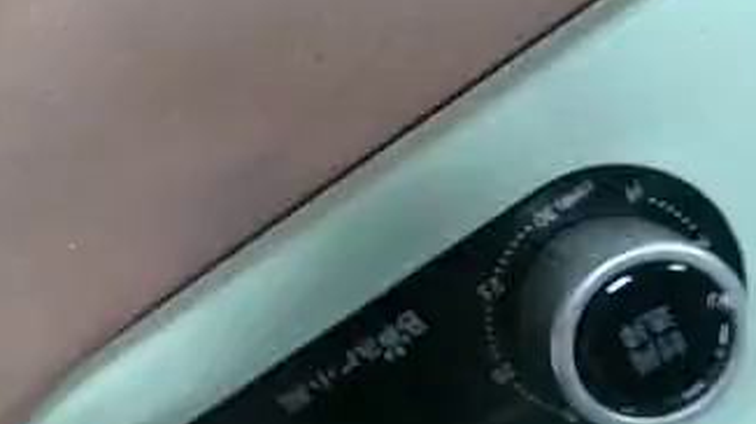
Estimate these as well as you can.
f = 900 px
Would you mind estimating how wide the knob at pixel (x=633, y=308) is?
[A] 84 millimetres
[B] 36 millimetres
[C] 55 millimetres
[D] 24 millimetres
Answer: [B]
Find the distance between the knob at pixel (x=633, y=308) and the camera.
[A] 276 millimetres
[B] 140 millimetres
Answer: [B]
